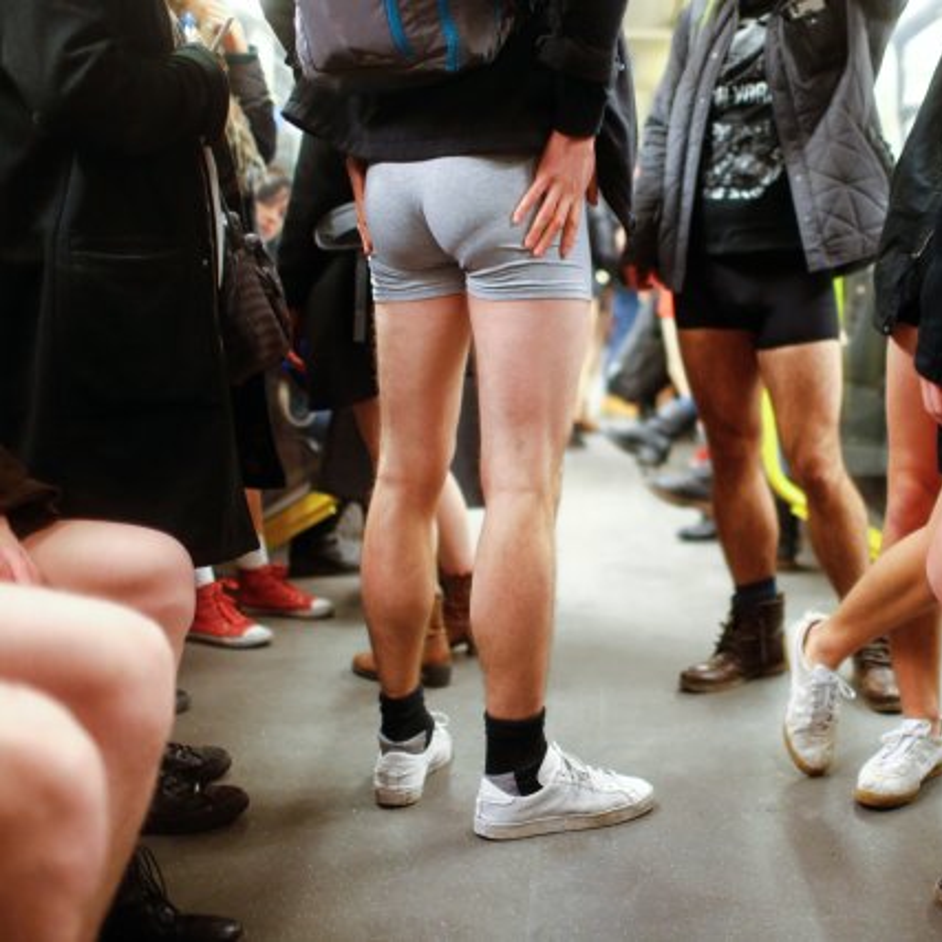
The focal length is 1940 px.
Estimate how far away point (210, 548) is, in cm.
278.9
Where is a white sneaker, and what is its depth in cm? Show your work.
Pixel: (561, 801)
Opposite edges: (477, 812), (651, 788)
Apparent span = √((651 - 477)² + (812 - 788)²) = 176 px
True span ≈ 27.0 cm
Distance from the camera = focal length × true span / apparent span = 1940 × 27.0 / 176 = 297.6 cm
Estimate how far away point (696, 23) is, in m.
3.64
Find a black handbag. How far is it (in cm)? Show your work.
Pixel: (250, 305)
Opposite edges: (237, 215), (257, 373)
Apparent span = √((257 - 237)² + (373 - 215)²) = 159 px
True span ≈ 23.8 cm
Distance from the camera = focal length × true span / apparent span = 1940 × 23.8 / 159 = 290.4 cm
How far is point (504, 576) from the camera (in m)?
2.86
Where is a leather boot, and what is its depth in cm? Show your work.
Pixel: (742, 649)
Opposite edges: (687, 691), (784, 612)
Apparent span = √((784 - 687)² + (691 - 612)²) = 125 px
True span ≈ 24.3 cm
Distance from the camera = focal length × true span / apparent span = 1940 × 24.3 / 125 = 377.1 cm
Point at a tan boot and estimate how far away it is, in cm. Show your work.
Pixel: (429, 654)
Opposite edges: (356, 673), (448, 645)
Apparent span = √((448 - 356)² + (673 - 645)²) = 96 px
True span ≈ 18.5 cm
Distance from the camera = focal length × true span / apparent span = 1940 × 18.5 / 96 = 373.9 cm
